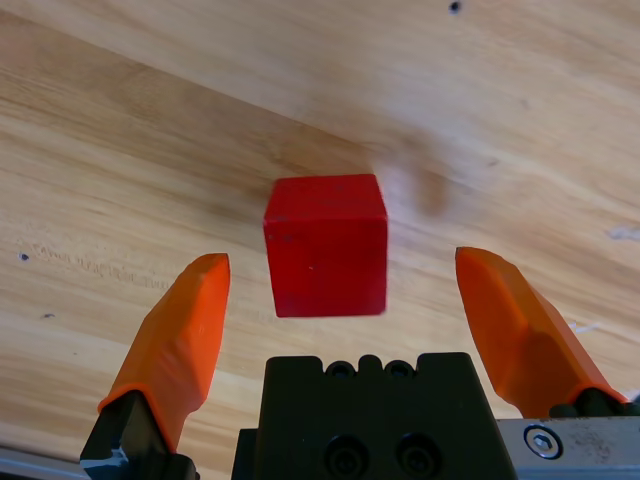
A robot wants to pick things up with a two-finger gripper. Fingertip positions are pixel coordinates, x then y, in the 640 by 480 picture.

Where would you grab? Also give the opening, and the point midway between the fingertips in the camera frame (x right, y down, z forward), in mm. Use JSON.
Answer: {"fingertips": [[250, 234], [404, 225]], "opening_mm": 61, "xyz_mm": [3, -5, 157]}

